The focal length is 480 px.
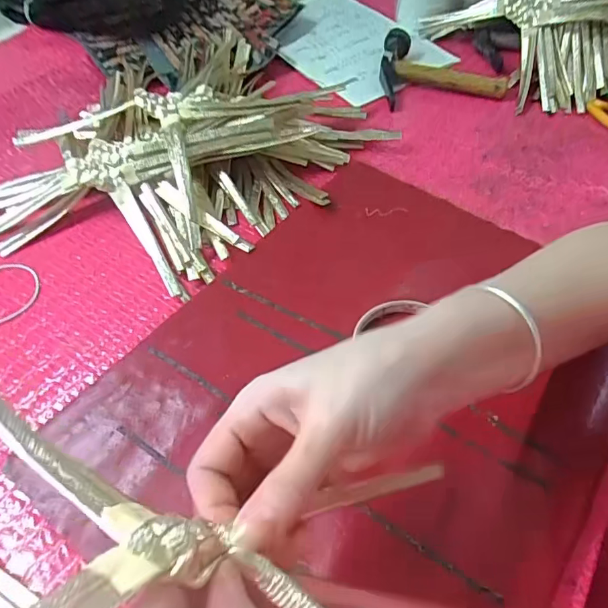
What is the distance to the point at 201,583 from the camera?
0.15 m

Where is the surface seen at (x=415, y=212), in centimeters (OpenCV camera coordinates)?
(10.4, -8.4, 44.7)

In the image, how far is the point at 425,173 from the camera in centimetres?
50.8

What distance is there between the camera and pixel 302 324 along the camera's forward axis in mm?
364

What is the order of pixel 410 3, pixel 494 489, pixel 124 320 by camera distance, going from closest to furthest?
pixel 494 489 < pixel 124 320 < pixel 410 3

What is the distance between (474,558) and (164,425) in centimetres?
20.7

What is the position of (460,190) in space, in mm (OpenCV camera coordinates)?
(160, -115, 493)

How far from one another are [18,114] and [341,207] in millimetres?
362

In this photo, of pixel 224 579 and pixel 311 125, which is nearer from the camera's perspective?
pixel 224 579

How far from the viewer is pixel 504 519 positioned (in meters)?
0.27

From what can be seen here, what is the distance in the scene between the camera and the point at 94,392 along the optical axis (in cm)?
32.9

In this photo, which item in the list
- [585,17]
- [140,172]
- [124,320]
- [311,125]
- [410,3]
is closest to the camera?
[124,320]

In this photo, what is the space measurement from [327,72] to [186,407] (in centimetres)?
51.2

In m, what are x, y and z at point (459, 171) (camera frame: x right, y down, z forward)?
(0.164, -0.138, 0.509)

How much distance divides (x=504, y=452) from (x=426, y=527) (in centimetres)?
7.0

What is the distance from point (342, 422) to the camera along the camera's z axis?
17.4 centimetres

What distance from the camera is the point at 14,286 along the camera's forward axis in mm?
421

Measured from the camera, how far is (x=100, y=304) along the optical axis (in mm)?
407

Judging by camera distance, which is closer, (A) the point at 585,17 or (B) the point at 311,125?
(B) the point at 311,125

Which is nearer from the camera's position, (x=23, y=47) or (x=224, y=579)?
(x=224, y=579)

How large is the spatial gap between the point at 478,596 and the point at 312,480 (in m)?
0.16

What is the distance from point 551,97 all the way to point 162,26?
47.6cm

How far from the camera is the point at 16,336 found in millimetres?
389
